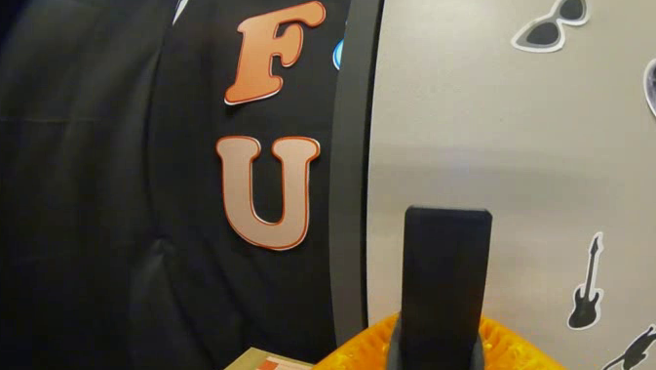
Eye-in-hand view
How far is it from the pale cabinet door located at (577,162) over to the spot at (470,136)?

I'd say 5.3cm.

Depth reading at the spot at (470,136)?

The spot at (470,136) sits about 12.8cm away.

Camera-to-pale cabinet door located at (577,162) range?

Depth: 11.0cm.

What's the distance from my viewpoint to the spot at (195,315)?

83.5cm from the camera.

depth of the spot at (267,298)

About 76.8cm.

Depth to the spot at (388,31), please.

The spot at (388,31) sits about 13.9cm away.

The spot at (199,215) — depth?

Depth: 83.9cm.

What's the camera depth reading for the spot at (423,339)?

I'd estimate 10.1cm.

